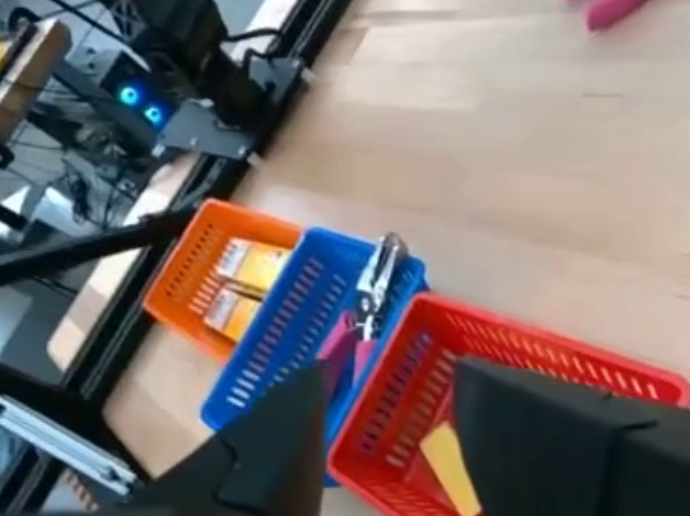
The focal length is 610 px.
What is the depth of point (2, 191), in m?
3.174
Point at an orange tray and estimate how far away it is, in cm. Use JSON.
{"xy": [182, 292], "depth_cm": 53.1}
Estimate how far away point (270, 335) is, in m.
0.428
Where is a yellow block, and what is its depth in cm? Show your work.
Pixel: (440, 444)
Edges: (433, 430), (475, 514)
Size in pixels = √((475 - 433)² + (514 - 430)²) = 94 px
Actual size ≈ 5.1 cm
Depth = focal length · actual size / size in pixels = 610 · 5.1 / 94 = 33.1 cm
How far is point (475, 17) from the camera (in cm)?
51.6
